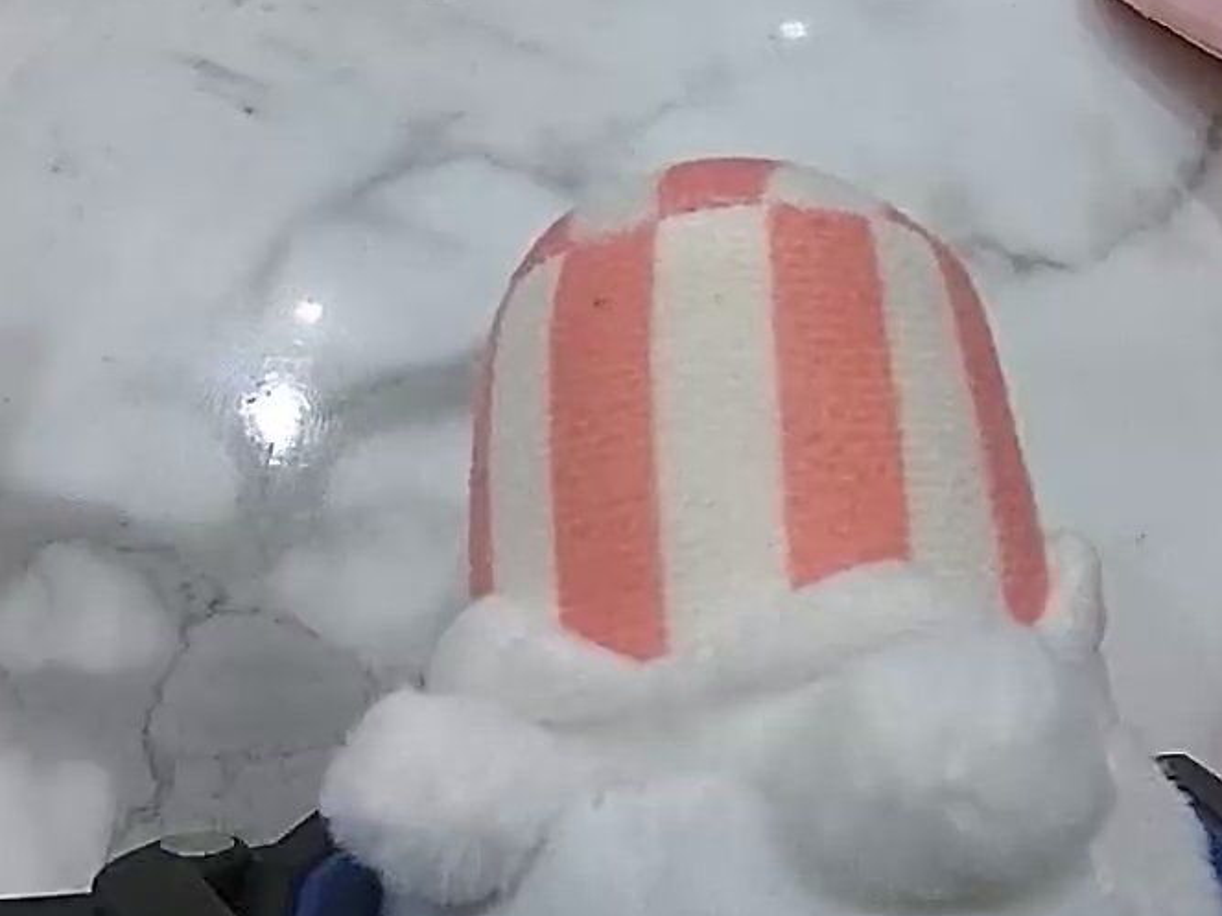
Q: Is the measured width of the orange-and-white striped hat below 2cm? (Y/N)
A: N
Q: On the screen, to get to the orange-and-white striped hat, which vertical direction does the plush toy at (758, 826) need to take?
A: up
